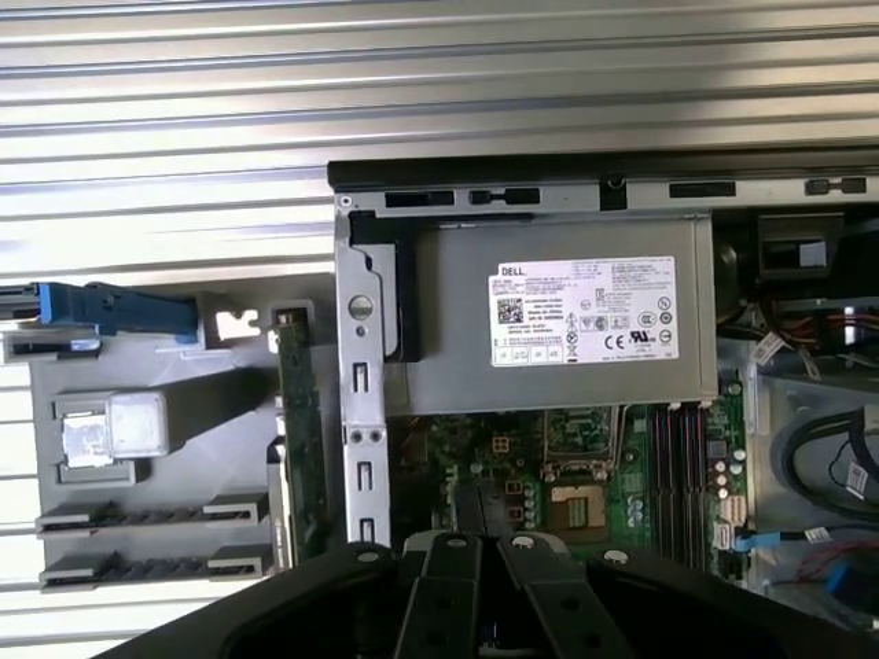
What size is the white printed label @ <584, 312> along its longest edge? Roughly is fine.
Around 78 mm.
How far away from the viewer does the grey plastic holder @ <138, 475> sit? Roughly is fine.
Around 363 mm.
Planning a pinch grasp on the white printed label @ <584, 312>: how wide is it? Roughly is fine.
Around 43 mm.
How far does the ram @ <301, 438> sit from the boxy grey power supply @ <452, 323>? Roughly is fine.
Around 145 mm.
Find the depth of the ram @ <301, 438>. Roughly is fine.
Around 319 mm.
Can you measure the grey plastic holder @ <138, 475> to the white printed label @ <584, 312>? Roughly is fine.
Around 316 mm.
